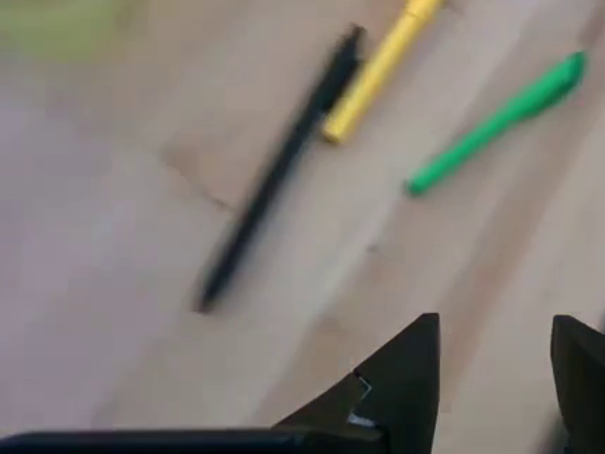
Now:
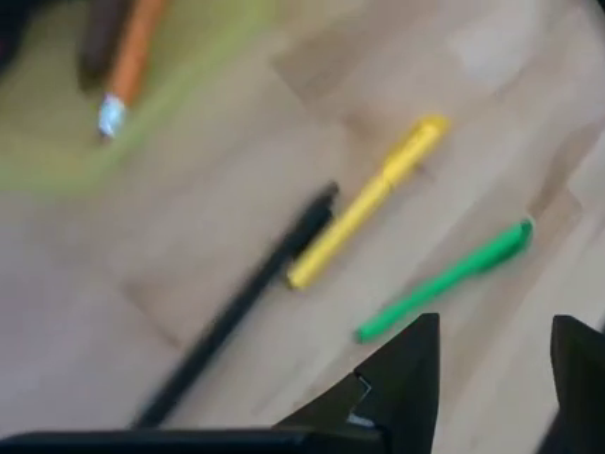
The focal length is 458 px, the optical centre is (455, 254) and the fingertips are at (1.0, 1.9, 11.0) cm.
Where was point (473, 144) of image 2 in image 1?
out of view
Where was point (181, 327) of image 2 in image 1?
[226, 189]
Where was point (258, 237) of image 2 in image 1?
[286, 92]
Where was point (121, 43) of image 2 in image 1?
out of view
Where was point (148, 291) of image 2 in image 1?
[185, 156]
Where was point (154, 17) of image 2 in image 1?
out of view
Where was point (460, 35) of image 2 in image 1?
out of view
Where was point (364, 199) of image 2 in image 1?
[390, 43]
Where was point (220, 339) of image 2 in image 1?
[264, 203]
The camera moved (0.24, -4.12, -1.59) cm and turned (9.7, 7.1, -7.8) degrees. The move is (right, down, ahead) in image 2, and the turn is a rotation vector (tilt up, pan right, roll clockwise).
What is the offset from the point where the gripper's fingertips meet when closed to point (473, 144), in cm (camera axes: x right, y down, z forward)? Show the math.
In image 1: out of view, so can't triangulate
Depth by eye ~ 30.1 cm
Right of the camera = (x - centre x) * depth / focal length = (473 - 455) * 30.1 / 458 = 1.2 cm
Down from the camera = (y - centre y) * depth / focal length = (144 - 254) * 30.1 / 458 = -7.2 cm
From the fingertips = (right, down, depth) - fingertips = (1.2, -7.2, 30.1) - (1.0, 1.9, 11.0) = (0.2, -9.1, 19.1) cm
Between the fingers? no
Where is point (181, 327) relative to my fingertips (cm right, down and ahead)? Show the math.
In image 1: (226, 189)
Lens distortion: small
Corrected for the turn = (226, 189) rotated by (-9.7, -7.1, 7.8) degrees = (161, 229)
Parallax in y = 229 - 327 = -98 px
Pixels from centre = 229 - 254 = -25 px
Depth = (focal length * move down - pixels from centre * move ahead) / parallax = (458 * (-4.12) - (-25) * (-1.59)) / (-98) = (-1886.96 - 39.75) / (-98) = -1926.71 / (-98) = 19.7 cm
Right of the camera = (x - centre x) * depth / focal length = (181 - 455) * 19.7 / 458 = -11.8 cm
Down from the camera = (y - centre y) * depth / focal length = (327 - 254) * 19.7 / 458 = 3.1 cm
From the fingertips = (right, down, depth) - fingertips = (-11.8, 3.1, 19.7) - (1.0, 1.9, 11.0) = (-12.8, 1.2, 8.7) cm
Between the fingers? no
